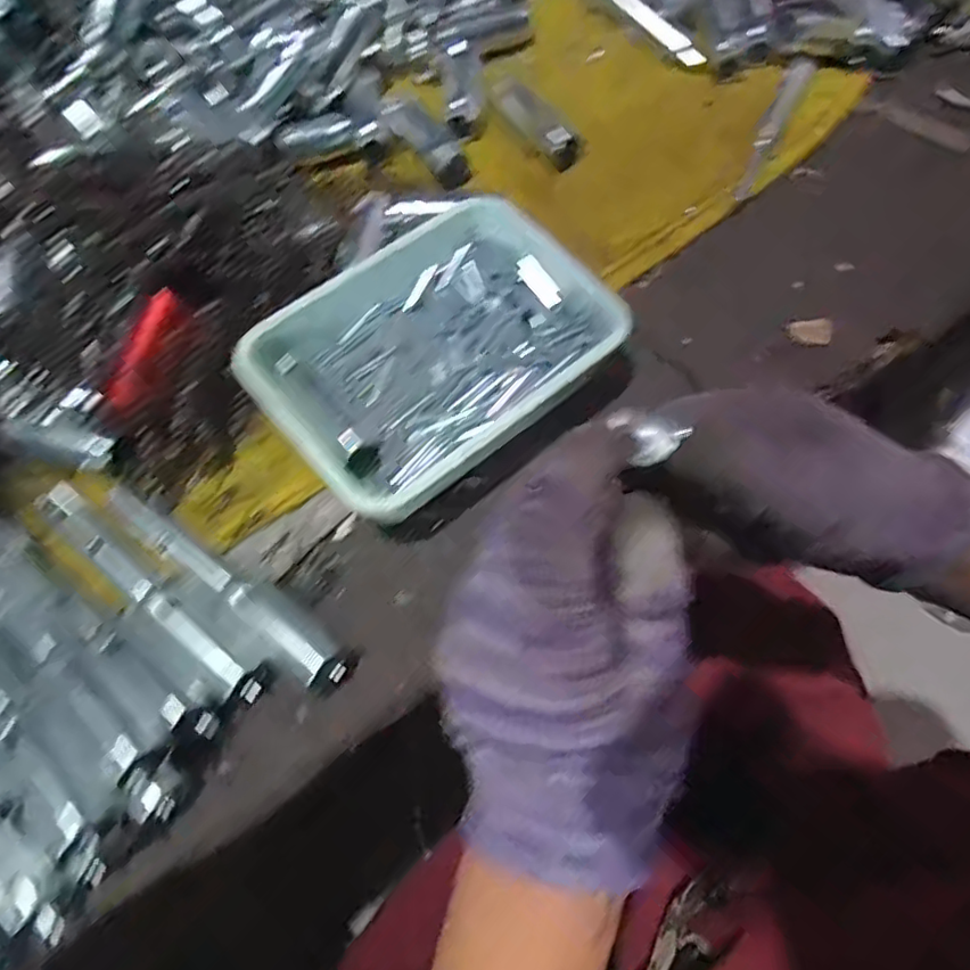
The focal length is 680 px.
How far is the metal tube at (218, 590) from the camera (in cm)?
31.8
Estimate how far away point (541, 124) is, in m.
0.436
